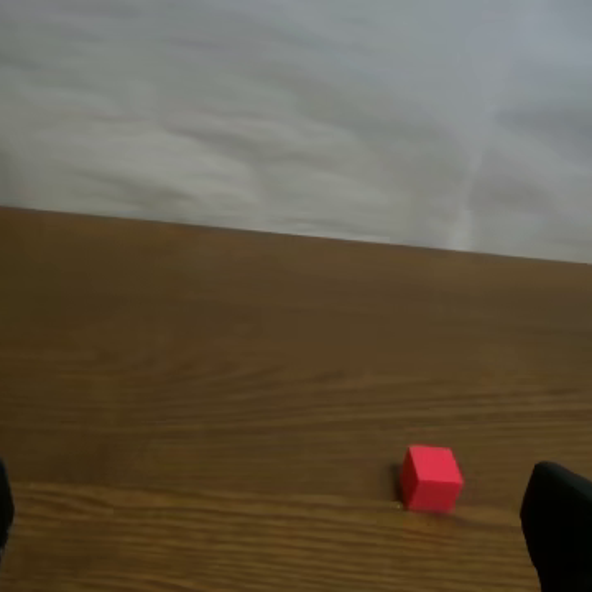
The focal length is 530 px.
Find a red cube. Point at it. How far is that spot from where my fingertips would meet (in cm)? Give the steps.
Where the fingertips would meet: pixel (262, 493), depth ≈ 9.7 cm
Red cube: pixel (430, 476), depth ≈ 30.2 cm
Ahead = object depth − fingertip depth = 30.2 − 9.7 = 20.5 cm
Right of the fingertips ≈ 9.6 cm
Down from the fingertips ≈ 6.6 cm
Total distance = √(ahead² + right² + down²) = √(20.5² + 9.6² + 6.6²) = 23.6 cm
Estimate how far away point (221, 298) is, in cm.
49.2
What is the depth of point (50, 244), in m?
0.542
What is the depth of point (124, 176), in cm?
60.2
